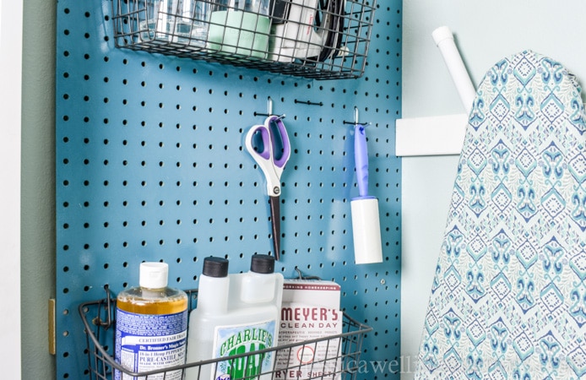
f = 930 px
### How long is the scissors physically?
0.20 m

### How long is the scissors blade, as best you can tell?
0.09 m

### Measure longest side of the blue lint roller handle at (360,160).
0.11 m

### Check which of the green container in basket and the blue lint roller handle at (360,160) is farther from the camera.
the blue lint roller handle

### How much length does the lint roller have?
0.21 m

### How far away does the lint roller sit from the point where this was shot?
1.39 m

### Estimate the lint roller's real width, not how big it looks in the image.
0.04 m

